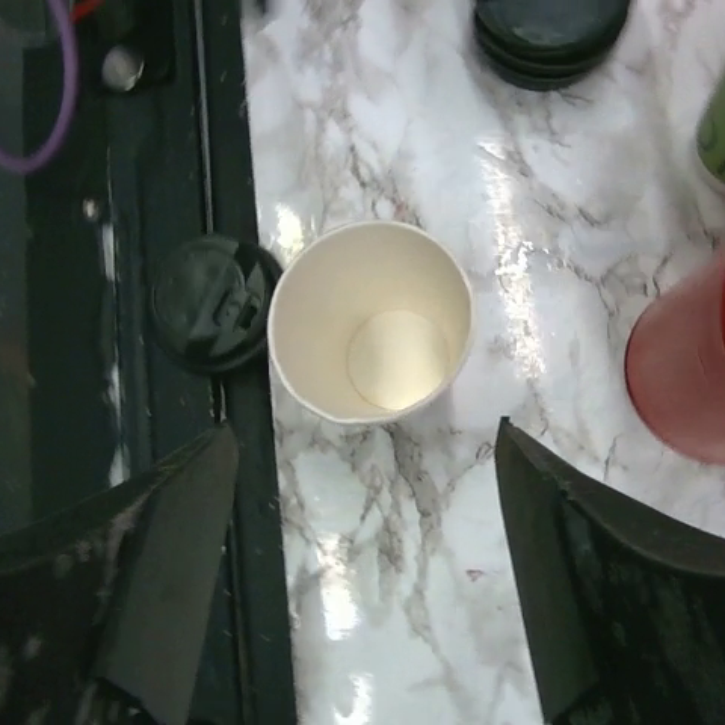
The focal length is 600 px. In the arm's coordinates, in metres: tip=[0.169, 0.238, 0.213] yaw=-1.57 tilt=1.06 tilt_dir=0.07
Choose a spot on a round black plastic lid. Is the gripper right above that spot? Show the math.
Round black plastic lid: pixel (213, 286)
Spot straight below the gripper: (419, 460)
Offset right in the image ~ -0.124 m
Offset up in the image ~ 0.107 m
Image right, in the arm's axes = (cos(yaw), sin(yaw)) = (cos(-1.57), sin(-1.57)) = (0.001, -1.000)
Image up, in the arm's axes = (-sin(yaw), cos(yaw)) = (1.000, 0.001)
Move = offset right * image right + offset up * image up = -0.124 * (0.001, -1.000) + 0.107 * (1.000, 0.001) = (0.107, 0.124) m
Goal = tip + move = (0.169, 0.238) + (0.107, 0.124) = (0.276, 0.362) m
Length of the move = sqrt(0.107**2 + 0.124**2) = 0.164 m
Lined up (within 0.02 m)? 0.164 >= 0.02, so no
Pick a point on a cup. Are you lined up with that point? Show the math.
Cup: pixel (372, 325)
Spot straight below the gripper: (419, 460)
Offset right in the image ~ -0.027 m
Offset up in the image ~ 0.082 m
Image right, in the arm's axes = (cos(yaw), sin(yaw)) = (cos(-1.57), sin(-1.57)) = (0.001, -1.000)
Image up, in the arm's axes = (-sin(yaw), cos(yaw)) = (1.000, 0.001)
Move = offset right * image right + offset up * image up = -0.027 * (0.001, -1.000) + 0.082 * (1.000, 0.001) = (0.082, 0.027) m
Goal = tip + move = (0.169, 0.238) + (0.082, 0.027) = (0.251, 0.265) m
Length of the move = sqrt(0.082**2 + 0.027**2) = 0.086 m
Lined up (within 0.02 m)? 0.086 >= 0.02, so no
